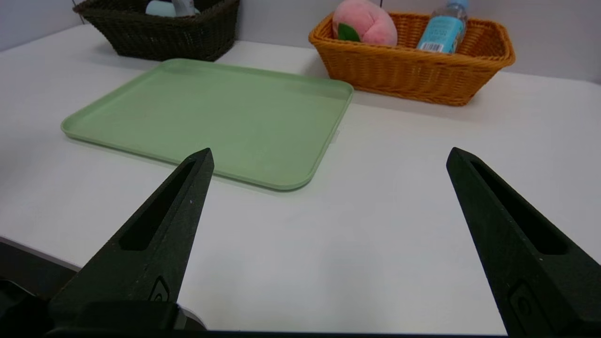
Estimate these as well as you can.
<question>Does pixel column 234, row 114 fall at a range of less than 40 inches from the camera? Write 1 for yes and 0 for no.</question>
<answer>1</answer>
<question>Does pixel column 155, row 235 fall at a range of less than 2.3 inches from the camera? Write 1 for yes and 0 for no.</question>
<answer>0</answer>
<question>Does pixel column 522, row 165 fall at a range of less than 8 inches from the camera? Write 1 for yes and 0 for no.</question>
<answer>0</answer>
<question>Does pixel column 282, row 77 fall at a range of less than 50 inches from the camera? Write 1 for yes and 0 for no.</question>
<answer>1</answer>
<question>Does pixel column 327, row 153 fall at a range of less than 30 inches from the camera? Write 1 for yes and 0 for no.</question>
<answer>1</answer>
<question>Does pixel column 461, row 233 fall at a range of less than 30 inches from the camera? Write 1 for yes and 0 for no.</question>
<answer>1</answer>
